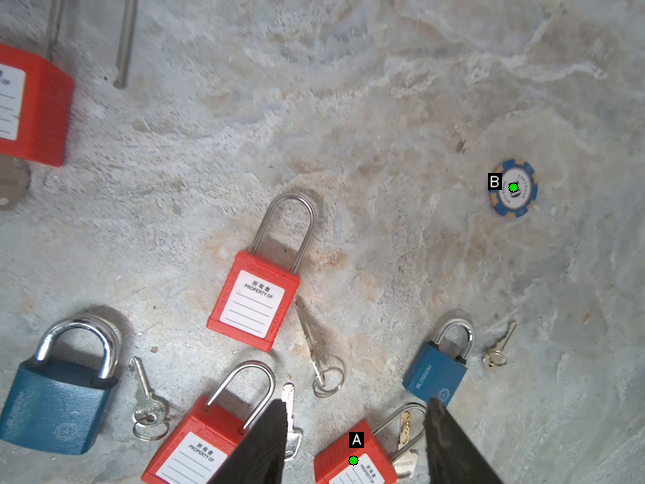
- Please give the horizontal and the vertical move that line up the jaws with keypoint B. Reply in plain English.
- Pointing the fingers straight at keypoint B calls for a shift of 0.125 m right and 0.041 m up.
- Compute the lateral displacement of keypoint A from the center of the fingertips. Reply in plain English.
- The off-center distance of keypoint A from the gripper centerline is 0.005 m right.
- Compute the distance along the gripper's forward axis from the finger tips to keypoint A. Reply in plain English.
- Along where the gripper points, the separation between its tips and keypoint A is 0.044 m.
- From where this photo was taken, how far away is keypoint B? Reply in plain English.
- The depth of keypoint B is 0.201 m.
